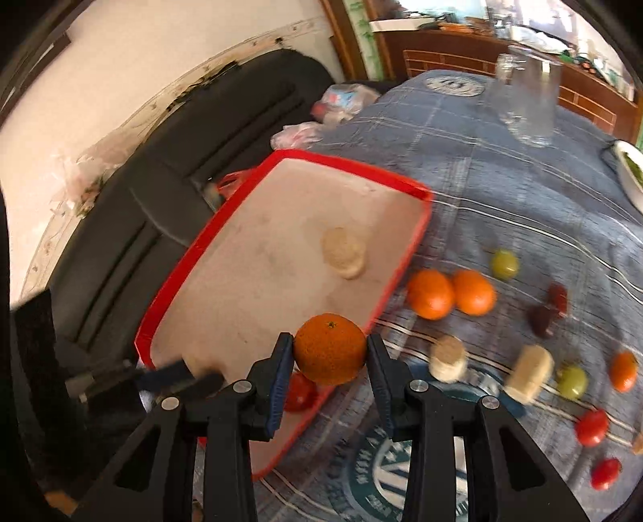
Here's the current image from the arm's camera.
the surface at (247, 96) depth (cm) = 76.2
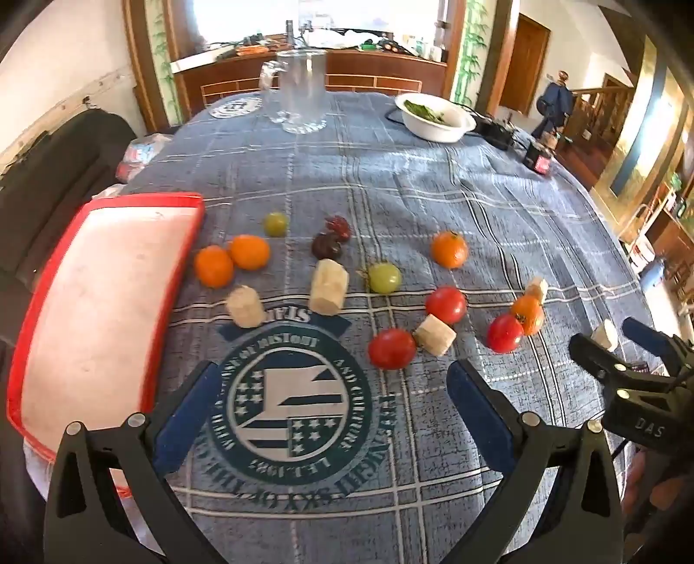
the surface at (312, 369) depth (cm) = 18.8
